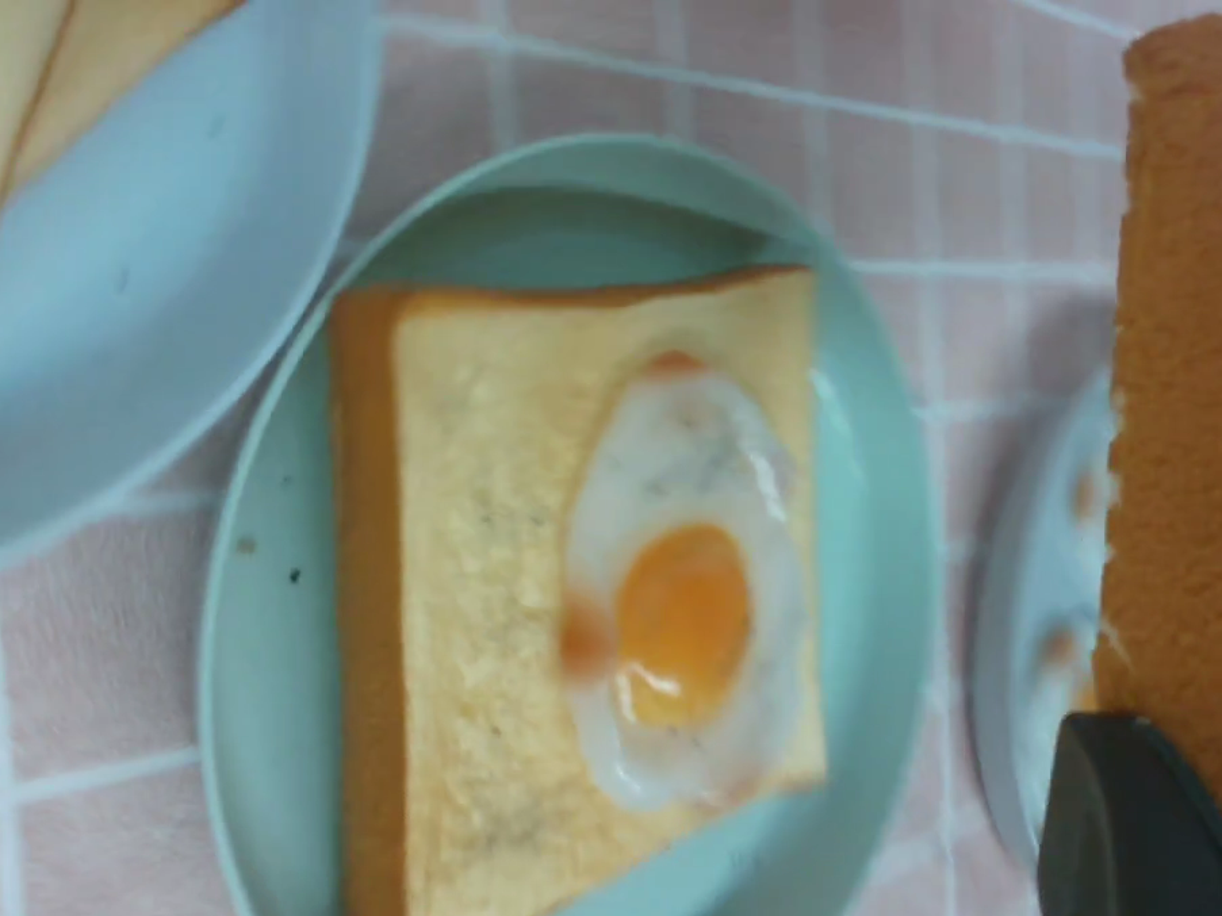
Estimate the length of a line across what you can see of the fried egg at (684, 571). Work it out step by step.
Physical size ~ 8.6 cm
Edges: (684, 352), (684, 801)
Size in the image = 801 - 352 = 449 px
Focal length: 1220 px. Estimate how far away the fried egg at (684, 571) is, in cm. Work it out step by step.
Depth = focal length * physical size / size in the image = 1220 * 8.6 / 449 = 23.4 cm
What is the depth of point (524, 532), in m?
0.202
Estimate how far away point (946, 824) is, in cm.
36.5
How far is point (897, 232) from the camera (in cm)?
34.3
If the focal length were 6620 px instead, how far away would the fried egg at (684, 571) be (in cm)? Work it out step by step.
Depth = focal length * physical size / size in the image = 6620 * 8.6 / 449 = 126.8 cm
